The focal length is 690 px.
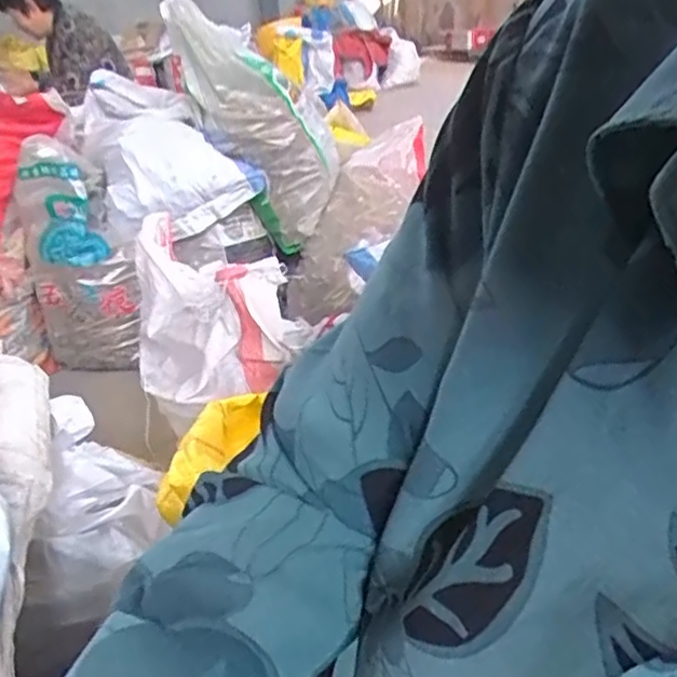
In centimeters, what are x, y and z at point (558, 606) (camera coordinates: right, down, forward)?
(6.7, 8.1, 20.9)

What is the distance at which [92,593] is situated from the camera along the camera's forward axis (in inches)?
28.15

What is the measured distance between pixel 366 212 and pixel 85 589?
1.263 metres

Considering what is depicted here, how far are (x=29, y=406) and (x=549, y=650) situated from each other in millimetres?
621

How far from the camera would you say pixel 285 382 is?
0.348 m

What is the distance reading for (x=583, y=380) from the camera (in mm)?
213

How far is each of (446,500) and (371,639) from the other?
7.7 centimetres

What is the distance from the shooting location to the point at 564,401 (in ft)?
0.717

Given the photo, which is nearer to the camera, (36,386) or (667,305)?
(667,305)

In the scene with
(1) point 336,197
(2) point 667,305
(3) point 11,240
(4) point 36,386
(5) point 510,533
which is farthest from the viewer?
(1) point 336,197

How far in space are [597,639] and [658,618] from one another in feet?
0.071

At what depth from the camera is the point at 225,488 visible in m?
0.323

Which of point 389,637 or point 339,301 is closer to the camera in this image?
point 389,637

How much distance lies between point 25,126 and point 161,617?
1.631m

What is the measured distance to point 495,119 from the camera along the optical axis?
0.248 meters

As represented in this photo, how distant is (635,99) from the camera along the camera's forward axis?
0.625 ft

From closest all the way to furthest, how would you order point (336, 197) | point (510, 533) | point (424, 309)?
point (510, 533) < point (424, 309) < point (336, 197)

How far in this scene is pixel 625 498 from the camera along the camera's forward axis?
0.639 feet

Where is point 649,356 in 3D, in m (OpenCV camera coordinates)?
(0.089, 0.005, 0.200)

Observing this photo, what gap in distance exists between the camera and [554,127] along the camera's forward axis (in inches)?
8.78

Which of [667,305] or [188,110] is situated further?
[188,110]

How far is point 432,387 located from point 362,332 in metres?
0.046

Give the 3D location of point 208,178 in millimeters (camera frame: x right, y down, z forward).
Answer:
(-302, -372, 1605)
